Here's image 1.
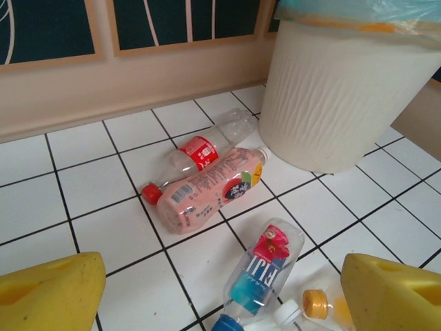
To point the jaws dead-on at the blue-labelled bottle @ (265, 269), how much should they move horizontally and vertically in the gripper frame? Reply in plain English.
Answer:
Adjust 0.051m right and 0.170m down.
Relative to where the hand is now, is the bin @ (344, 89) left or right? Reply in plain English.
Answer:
For the bin @ (344, 89), it's right.
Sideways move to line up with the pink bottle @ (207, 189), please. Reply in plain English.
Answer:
Around 0.019m left.
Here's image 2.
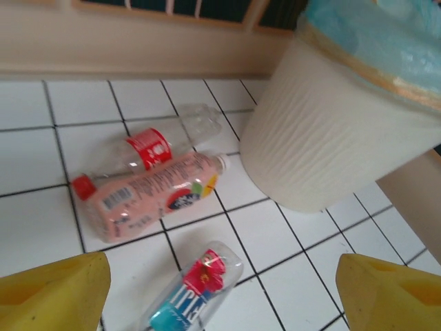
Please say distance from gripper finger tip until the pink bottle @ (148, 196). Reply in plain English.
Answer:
approx 0.243m
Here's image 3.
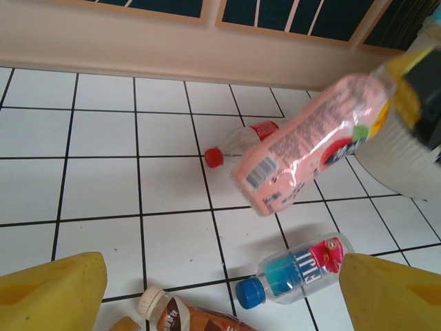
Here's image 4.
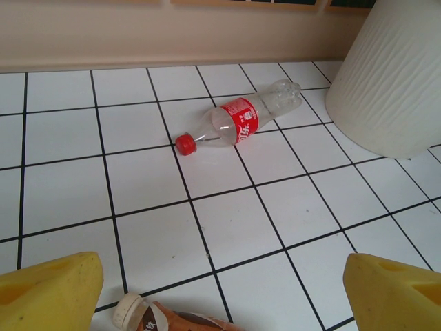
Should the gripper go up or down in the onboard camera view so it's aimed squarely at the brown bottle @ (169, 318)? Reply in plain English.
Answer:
It's down.
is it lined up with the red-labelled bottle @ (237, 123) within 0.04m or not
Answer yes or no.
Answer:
no
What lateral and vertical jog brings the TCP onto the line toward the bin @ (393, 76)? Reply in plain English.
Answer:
0.259m right and 0.014m up to line up with the bin @ (393, 76).
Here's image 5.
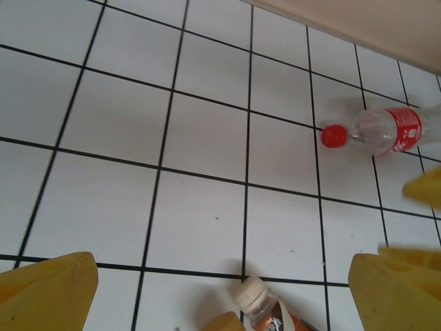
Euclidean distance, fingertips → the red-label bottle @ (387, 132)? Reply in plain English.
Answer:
About 0.349m.
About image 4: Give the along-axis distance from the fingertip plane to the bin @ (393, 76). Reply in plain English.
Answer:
The bin @ (393, 76) is 0.359m ahead.
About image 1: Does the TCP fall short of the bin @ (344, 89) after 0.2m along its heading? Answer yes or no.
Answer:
yes
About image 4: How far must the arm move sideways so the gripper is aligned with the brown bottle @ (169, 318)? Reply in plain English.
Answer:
Something like 0.048m left.
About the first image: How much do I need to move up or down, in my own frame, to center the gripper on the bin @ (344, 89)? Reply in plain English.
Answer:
I'd say 0.002m up.
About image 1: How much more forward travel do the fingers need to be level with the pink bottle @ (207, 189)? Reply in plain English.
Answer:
Close to 0.251m.
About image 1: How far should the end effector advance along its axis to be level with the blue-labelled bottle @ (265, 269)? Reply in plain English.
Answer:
Approximately 0.158m.
